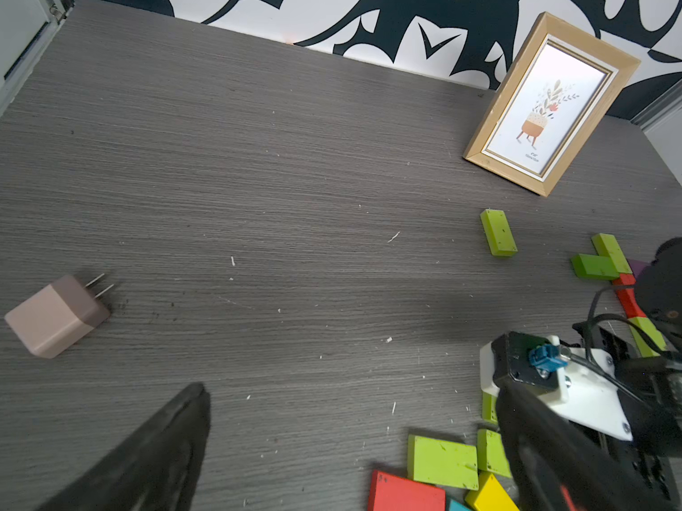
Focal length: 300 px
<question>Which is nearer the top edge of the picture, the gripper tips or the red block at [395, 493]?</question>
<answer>the gripper tips</answer>
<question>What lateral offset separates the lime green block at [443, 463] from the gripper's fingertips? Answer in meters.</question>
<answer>0.079 meters to the right</answer>
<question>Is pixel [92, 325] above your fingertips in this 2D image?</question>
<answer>yes</answer>
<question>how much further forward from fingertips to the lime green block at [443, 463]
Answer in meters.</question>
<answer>about 0.080 meters</answer>
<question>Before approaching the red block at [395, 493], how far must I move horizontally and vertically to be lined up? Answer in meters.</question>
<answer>0.036 meters to the right / 0.188 meters down</answer>
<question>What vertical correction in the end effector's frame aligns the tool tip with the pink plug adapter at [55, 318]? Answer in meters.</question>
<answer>0.066 meters down</answer>
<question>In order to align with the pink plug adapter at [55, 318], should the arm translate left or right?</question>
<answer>left</answer>
